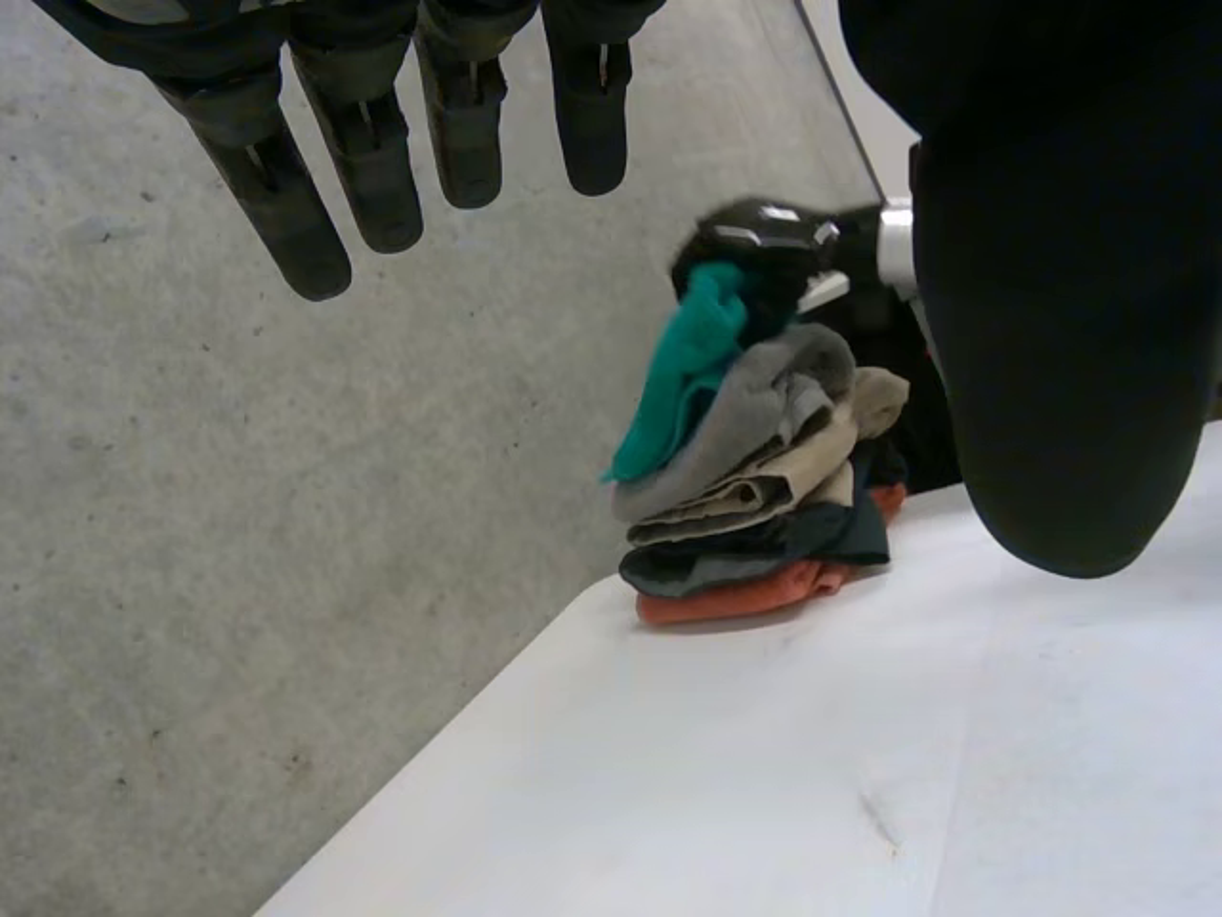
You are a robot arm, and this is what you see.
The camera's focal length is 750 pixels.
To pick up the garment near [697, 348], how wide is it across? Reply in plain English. Roughly 5.1 centimetres.
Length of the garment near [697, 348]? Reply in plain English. Around 19.6 centimetres, longest side.
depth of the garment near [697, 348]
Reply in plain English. Depth: 55.5 centimetres.
